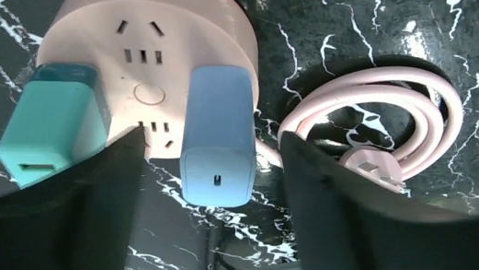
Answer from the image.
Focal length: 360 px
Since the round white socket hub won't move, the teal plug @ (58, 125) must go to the right in the image to meet it.
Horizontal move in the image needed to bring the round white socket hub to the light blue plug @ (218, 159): right.
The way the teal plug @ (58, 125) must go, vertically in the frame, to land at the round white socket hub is up.
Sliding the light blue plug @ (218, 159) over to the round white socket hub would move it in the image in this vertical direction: up.
